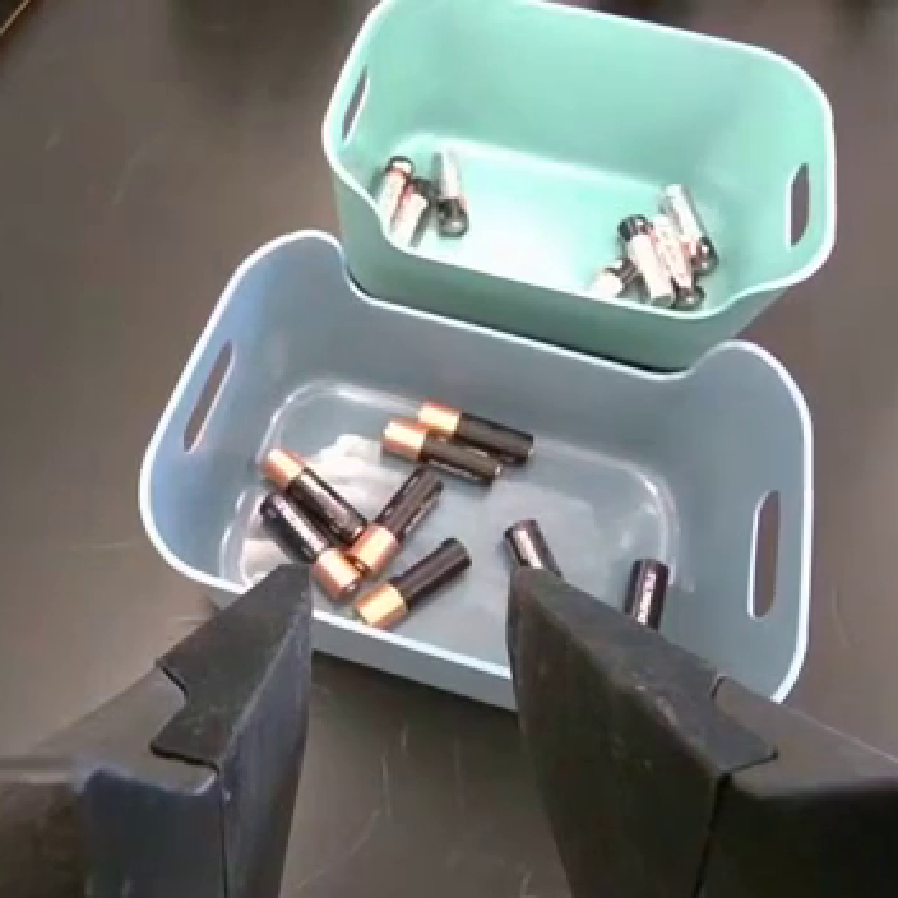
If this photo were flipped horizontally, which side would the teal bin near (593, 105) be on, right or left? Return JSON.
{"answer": "left"}
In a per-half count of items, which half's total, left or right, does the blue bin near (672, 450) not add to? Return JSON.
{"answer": "left"}
